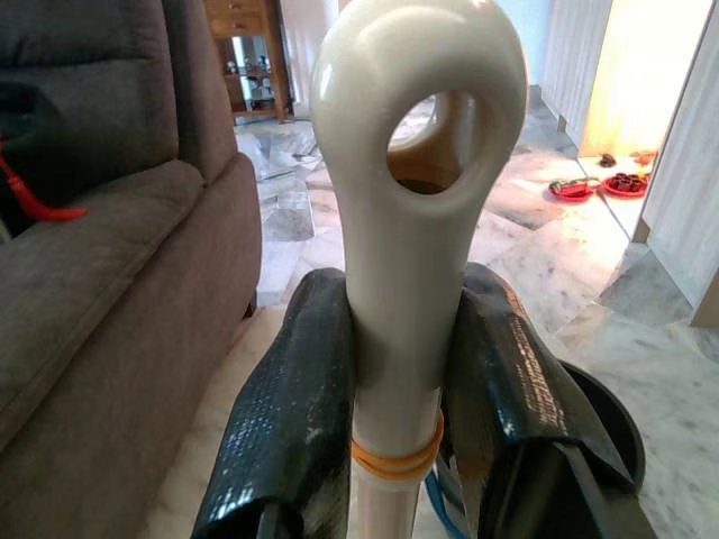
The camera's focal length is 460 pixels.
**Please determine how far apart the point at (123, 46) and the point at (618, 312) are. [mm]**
1292 millimeters

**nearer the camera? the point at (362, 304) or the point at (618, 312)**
The point at (362, 304)

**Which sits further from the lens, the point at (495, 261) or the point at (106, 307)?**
The point at (495, 261)

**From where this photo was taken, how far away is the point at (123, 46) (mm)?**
829 millimeters

